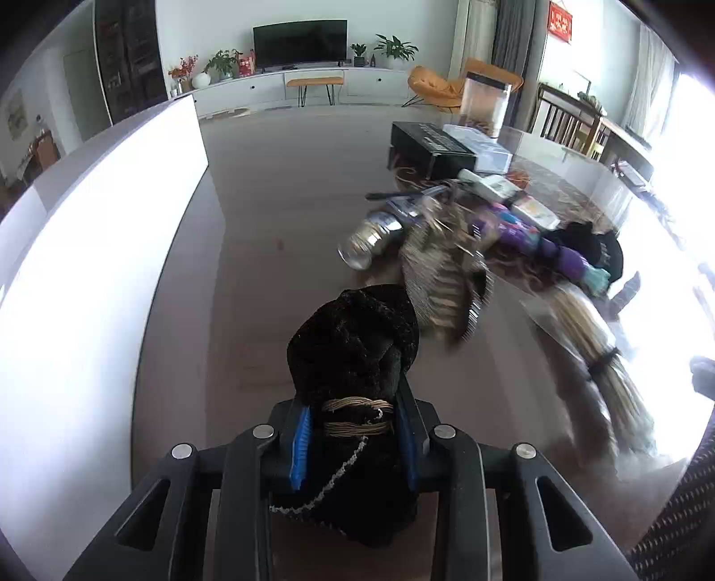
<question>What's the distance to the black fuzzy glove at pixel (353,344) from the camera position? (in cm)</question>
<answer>10.4 cm.</answer>
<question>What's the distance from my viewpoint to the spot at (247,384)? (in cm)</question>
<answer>13.4 cm.</answer>
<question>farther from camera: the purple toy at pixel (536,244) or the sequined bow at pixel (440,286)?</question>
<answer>The purple toy.</answer>
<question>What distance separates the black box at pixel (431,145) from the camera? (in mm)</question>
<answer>237 mm.</answer>
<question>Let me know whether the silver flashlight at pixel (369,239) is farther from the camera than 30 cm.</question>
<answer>No.</answer>
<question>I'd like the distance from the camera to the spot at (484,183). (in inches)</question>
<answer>9.1 in.</answer>
